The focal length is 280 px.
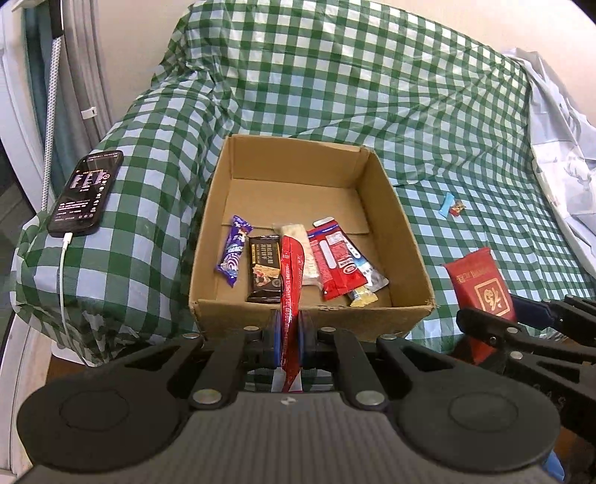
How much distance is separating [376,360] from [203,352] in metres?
0.059

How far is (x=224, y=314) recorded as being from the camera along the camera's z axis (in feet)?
0.873

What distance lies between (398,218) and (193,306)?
305mm

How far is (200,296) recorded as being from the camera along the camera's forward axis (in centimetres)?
28.6

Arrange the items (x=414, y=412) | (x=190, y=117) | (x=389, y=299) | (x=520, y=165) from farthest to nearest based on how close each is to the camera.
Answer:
(x=520, y=165) → (x=190, y=117) → (x=389, y=299) → (x=414, y=412)

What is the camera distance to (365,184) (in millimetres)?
510

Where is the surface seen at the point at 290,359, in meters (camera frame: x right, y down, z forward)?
(0.000, 0.054, 0.128)

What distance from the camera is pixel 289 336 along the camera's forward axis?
12.9 cm

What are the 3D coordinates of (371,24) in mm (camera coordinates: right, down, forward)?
(219, -598, 532)

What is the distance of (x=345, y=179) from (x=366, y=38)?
431mm

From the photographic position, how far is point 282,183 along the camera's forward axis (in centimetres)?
53.6

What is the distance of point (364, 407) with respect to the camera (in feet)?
0.181

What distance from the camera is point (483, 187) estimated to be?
68.8cm

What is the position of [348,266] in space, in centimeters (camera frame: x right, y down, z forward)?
(8.4, 2.4, 38.7)

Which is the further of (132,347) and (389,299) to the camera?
(389,299)

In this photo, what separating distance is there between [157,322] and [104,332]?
6.8 centimetres

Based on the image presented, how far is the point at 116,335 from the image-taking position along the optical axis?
267 millimetres

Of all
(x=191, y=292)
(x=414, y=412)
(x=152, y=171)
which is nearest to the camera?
(x=414, y=412)

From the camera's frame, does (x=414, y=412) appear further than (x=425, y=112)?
No

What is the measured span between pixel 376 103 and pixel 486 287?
65.0cm

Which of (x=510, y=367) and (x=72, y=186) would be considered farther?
(x=72, y=186)

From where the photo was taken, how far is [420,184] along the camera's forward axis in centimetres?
64.1

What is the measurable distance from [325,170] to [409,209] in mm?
218
